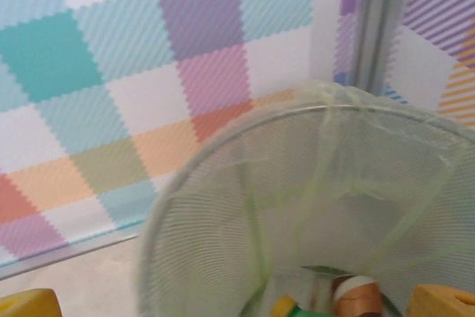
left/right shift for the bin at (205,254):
left 2.2 cm
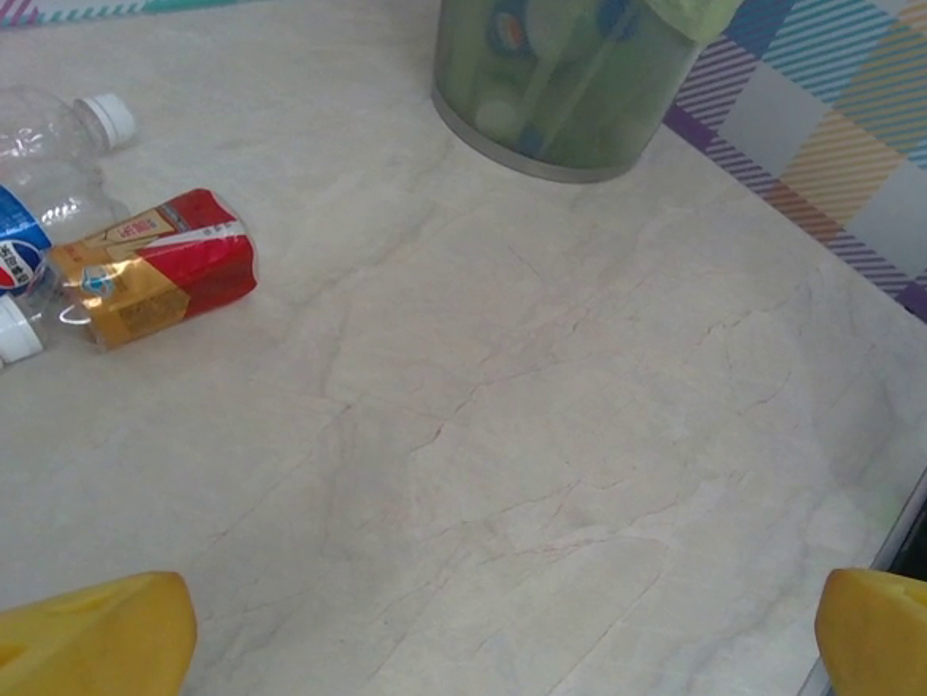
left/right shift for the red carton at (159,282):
left 17.7 cm
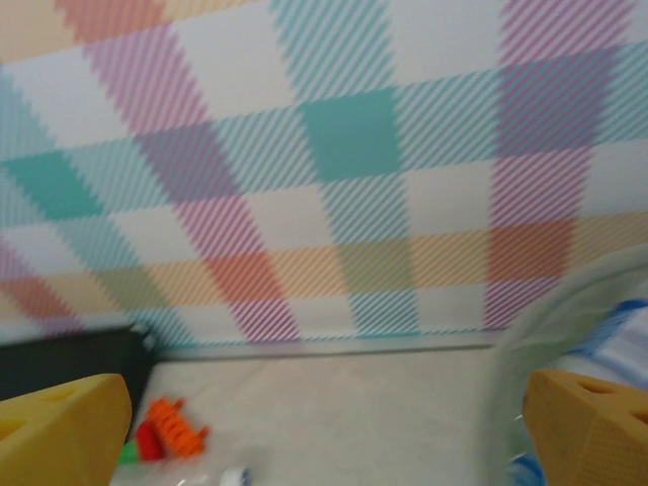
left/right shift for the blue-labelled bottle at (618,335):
right 13.7 cm
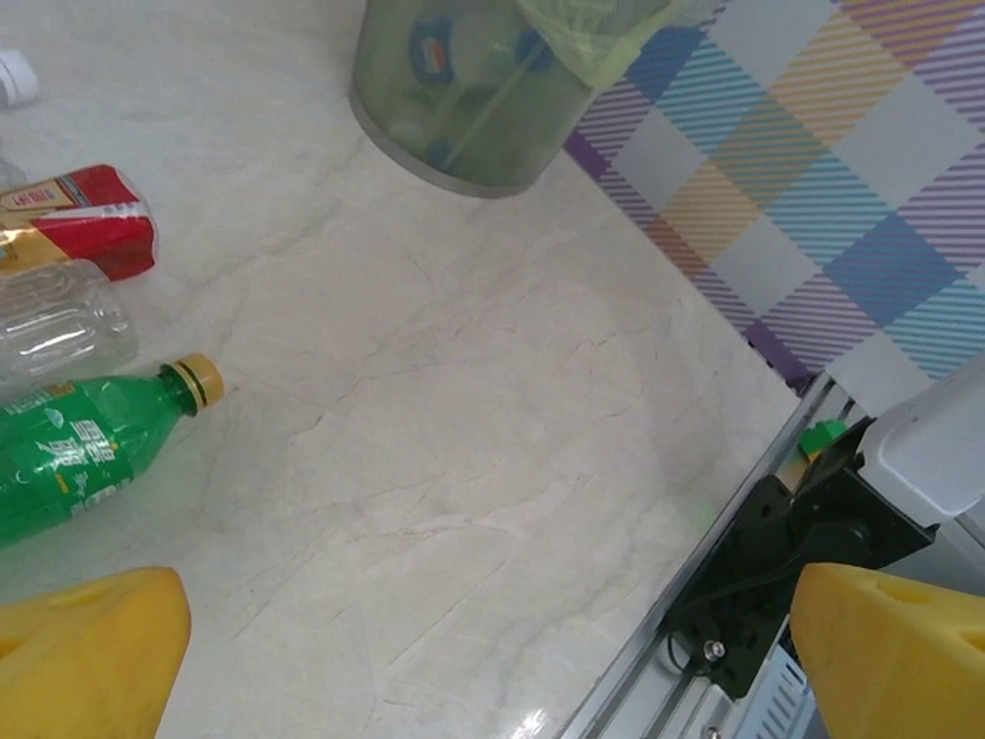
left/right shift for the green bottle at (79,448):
left 18.0 cm
